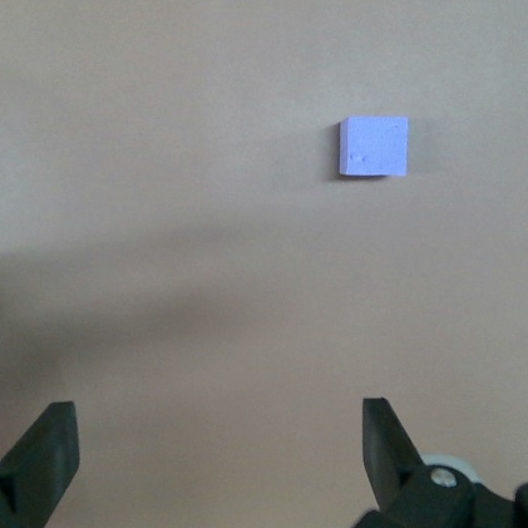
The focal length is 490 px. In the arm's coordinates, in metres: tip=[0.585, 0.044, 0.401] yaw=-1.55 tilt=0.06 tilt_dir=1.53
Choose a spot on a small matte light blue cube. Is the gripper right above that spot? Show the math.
Small matte light blue cube: pixel (371, 139)
Going straight down, the gripper lands at: (262, 240)
Error right in the picture ≈ 0.113 m
Error up in the picture ≈ 0.111 m
Picture right, in the arm's axes = (cos(yaw), sin(yaw)) = (cos(-1.55), sin(-1.55)) = (0.021, -1.000)
Picture up, in the arm's axes = (-sin(yaw), cos(yaw)) = (1.000, 0.021)
Move = error right × picture right + error up × picture up = 0.113 × (0.021, -1.000) + 0.111 × (1.000, 0.021) = (0.113, -0.111) m
New position = tip + move = (0.585, 0.044) + (0.113, -0.111) = (0.698, -0.067) m
Length of the move = √(0.113² + (-0.111)²) = 0.158 m
Lined up (within 0.02 m)? 0.158 ≥ 0.02, so no
